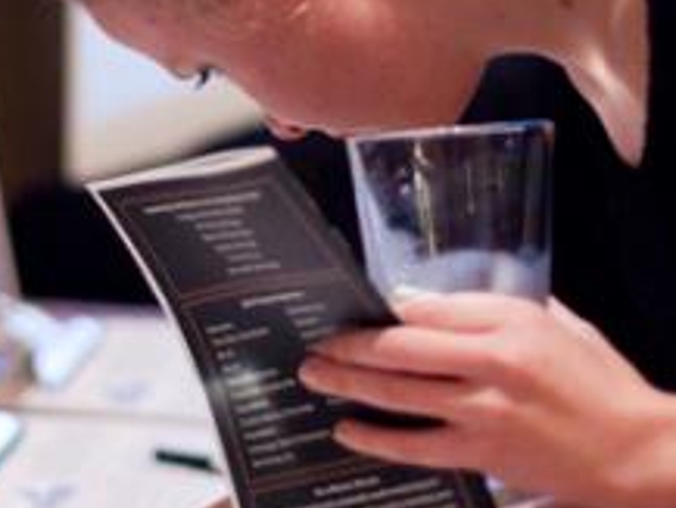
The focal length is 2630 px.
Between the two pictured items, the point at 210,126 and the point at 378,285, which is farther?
the point at 210,126

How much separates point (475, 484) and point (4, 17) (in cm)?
167

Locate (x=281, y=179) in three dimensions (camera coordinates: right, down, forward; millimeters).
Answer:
(-29, -38, 1351)

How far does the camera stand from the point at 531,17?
4.56 ft

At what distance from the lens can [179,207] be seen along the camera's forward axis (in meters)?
1.35

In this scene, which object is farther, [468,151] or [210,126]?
[210,126]

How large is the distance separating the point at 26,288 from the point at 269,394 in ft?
5.56

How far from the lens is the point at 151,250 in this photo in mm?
1365

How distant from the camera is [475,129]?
4.43 feet

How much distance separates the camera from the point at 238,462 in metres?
1.47

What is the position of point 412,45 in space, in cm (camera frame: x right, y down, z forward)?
(4, -11, 142)

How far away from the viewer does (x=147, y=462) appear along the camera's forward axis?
6.35 feet

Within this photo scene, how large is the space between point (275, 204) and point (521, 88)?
0.48 meters

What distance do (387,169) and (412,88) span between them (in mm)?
98

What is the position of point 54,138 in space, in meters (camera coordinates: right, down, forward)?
(-0.35, -0.14, 3.22)

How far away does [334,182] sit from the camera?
2.00m

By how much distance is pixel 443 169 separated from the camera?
136 cm

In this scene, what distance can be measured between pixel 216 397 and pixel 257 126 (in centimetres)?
204

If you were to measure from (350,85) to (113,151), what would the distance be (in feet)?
6.37

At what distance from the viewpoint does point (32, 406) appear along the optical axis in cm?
207
